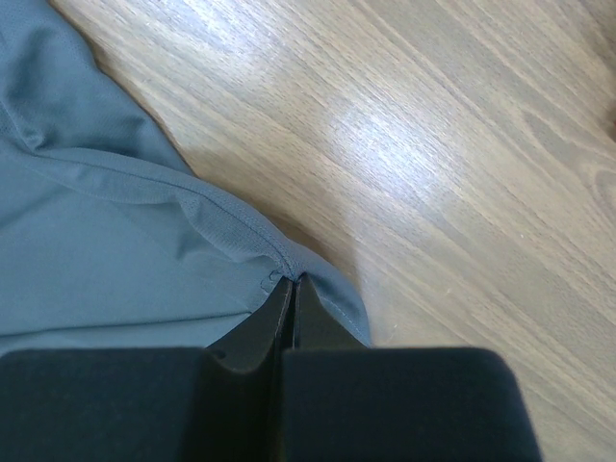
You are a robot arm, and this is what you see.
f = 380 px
Question: When you look at this picture and think about how far things are from the camera, which would you say is nearer, pixel 529,270 or pixel 252,334? Answer in a sentence.
Answer: Pixel 252,334 is nearer.

Question: Measure pixel 347,81 to pixel 269,259, straight line. Tell me briefly.
Answer: Close to 10.4 cm.

Question: Range to pixel 194,207? Answer in a sentence.
Answer: I'd say 19.8 cm.

